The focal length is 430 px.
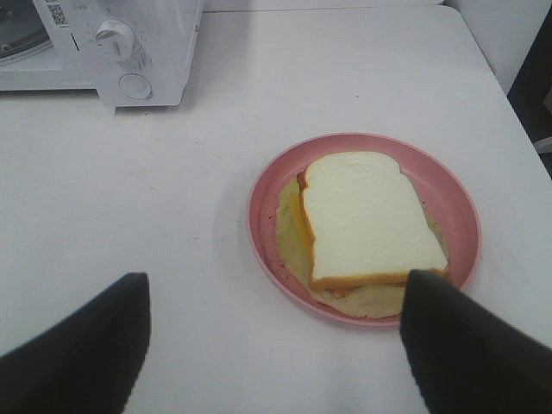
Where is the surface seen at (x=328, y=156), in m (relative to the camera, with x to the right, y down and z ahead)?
(0.050, -0.032, 0.407)

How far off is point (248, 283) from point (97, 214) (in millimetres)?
176

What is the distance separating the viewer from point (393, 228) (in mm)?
355

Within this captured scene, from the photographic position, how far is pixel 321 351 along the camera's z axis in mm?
345

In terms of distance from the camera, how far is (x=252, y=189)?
1.357 ft

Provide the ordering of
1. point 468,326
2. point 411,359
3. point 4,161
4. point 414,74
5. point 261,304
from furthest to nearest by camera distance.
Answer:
point 414,74
point 4,161
point 261,304
point 411,359
point 468,326

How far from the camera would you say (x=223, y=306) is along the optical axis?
37.1cm

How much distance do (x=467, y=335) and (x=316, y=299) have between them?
10.96 inches

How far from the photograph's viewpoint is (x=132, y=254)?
0.407 metres

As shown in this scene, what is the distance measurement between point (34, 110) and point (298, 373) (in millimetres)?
453

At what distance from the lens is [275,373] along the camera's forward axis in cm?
33.5

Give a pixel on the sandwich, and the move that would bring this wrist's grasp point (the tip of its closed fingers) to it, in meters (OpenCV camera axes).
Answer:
(366, 220), offset (0.077, -0.006, 0.241)

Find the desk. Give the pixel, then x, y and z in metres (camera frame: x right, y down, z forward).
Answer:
(172, 198), at (-0.107, 0.008, 0.449)

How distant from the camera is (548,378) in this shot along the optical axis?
0.226 ft

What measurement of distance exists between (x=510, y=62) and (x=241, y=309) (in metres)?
0.468

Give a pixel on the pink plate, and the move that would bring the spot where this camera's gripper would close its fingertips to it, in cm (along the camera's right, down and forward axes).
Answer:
[266,232], offset (-0.8, 0.9, 29.0)

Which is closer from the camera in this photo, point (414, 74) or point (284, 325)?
point (284, 325)

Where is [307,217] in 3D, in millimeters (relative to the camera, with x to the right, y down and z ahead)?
(27, 23, 367)

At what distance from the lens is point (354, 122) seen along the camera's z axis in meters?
0.515

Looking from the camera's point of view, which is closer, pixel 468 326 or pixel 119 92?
pixel 468 326
